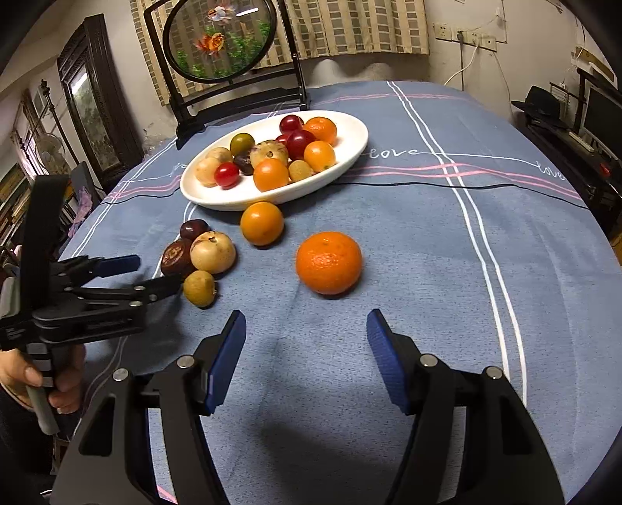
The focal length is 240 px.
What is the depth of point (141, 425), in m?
0.049
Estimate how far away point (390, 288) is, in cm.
15.7
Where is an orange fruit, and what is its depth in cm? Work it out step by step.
Location: (262, 223)
Edge pixels: (246, 239), (278, 208)
Span in pixels = √((278 - 246)² + (239 - 208)²) = 45 px
Physical span ≈ 3.8 cm
Depth = focal length · physical span / span in pixels = 240 · 3.8 / 45 = 20.3 cm
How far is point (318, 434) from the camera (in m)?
0.104
